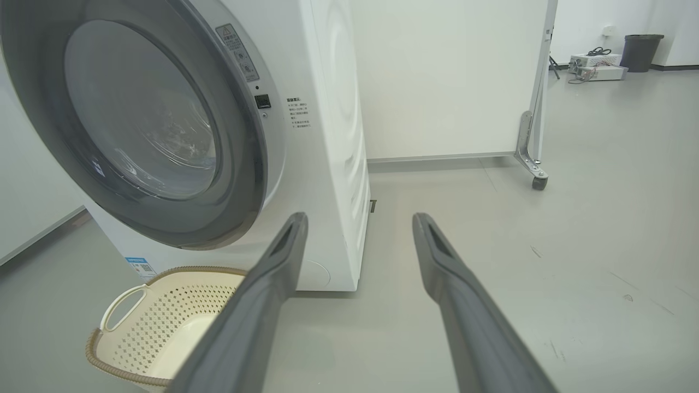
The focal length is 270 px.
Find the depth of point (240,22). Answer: Close to 0.342 metres.
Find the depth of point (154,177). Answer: Close to 0.526 metres.
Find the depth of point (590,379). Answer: Close to 0.420 metres.
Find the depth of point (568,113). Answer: Close to 1.512 metres.
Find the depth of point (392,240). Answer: Close to 0.787 metres.
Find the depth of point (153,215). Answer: Close to 0.515 metres.
